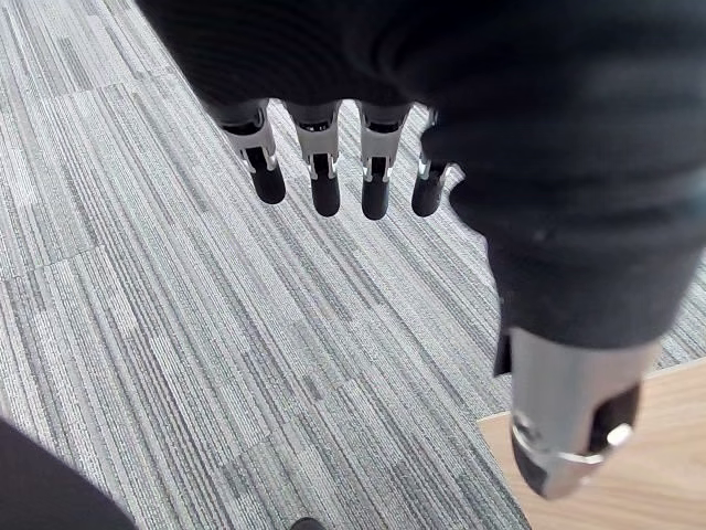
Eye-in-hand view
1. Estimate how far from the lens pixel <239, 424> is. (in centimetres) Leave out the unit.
51.0
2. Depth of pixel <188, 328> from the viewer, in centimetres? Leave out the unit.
56.2
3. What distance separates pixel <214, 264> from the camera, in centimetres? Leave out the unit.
62.6
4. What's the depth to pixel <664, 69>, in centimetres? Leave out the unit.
3.7
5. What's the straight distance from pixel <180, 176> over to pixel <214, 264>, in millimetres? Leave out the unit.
234
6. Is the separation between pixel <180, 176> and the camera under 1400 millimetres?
Yes
